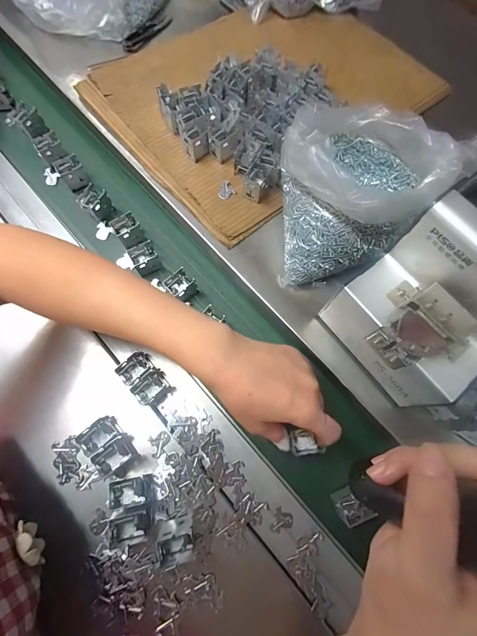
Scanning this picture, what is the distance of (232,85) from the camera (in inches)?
14.93

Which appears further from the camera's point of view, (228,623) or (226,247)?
(228,623)

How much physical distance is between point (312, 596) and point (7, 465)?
1.069 feet

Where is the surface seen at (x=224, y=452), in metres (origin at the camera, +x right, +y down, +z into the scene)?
(-0.013, 0.136, 0.302)

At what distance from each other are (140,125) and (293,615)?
2.205 feet

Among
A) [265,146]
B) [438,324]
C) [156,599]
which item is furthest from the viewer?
[265,146]

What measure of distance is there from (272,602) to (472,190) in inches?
21.88

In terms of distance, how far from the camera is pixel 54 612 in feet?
0.931

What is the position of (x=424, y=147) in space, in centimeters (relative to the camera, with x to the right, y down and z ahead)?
(18.8, -17.2, 29.3)

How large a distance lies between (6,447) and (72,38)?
0.552 metres

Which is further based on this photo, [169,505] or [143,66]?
[143,66]

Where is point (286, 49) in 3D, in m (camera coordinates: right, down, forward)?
(0.076, -0.417, 0.458)

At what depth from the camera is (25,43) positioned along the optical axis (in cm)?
47.0

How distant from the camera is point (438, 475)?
13.0 centimetres

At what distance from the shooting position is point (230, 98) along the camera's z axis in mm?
373

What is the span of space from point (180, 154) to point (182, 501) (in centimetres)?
38.6

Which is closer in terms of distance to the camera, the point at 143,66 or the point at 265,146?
the point at 265,146

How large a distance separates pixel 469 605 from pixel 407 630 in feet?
0.139

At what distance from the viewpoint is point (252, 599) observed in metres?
0.432

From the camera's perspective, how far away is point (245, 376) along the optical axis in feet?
0.771

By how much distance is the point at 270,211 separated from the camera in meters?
0.358

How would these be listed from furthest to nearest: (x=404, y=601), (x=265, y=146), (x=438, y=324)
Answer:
(x=265, y=146) > (x=438, y=324) > (x=404, y=601)

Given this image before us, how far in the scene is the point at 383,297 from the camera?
245mm
